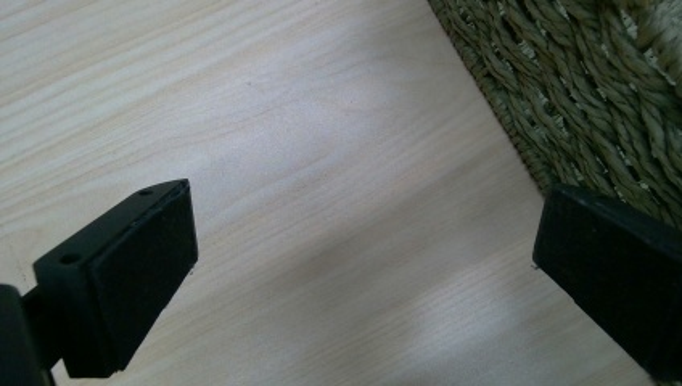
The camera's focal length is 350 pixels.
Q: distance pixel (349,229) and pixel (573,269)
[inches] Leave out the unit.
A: 3
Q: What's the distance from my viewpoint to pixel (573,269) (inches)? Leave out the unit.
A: 3
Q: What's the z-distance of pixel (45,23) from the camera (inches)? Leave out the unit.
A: 6
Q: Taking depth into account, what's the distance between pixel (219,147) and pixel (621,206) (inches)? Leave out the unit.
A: 5
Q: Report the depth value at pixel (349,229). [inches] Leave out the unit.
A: 6
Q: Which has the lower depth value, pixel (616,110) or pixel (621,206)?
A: pixel (621,206)
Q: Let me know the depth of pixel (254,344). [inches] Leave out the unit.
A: 5
